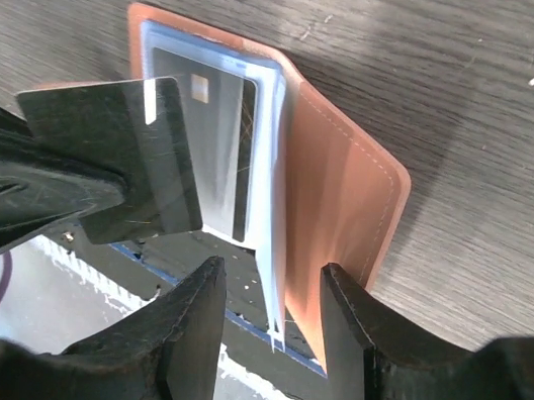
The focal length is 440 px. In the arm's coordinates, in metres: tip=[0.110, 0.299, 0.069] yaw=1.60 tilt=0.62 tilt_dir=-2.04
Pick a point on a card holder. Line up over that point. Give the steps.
Card holder: at (348, 179)
Spot straight below the gripper: (310, 231)
Offset right in the image ≈ 0.015 m
Offset up in the image ≈ 0.029 m
Image right, in the arm's axes = (cos(yaw), sin(yaw)) = (cos(1.60), sin(1.60)) = (-0.029, 1.000)
Image up, in the arm's axes = (-sin(yaw), cos(yaw)) = (-1.000, -0.029)
Move = offset right × image right + offset up × image up = 0.015 × (-0.029, 1.000) + 0.029 × (-1.000, -0.029) = (-0.029, 0.014) m
New position = tip + move = (0.110, 0.299) + (-0.029, 0.014) = (0.081, 0.313) m
Length of the move = √((-0.029)² + 0.014²) = 0.032 m
Lined up already (within 0.02 m)? 0.032 ≥ 0.02, so no
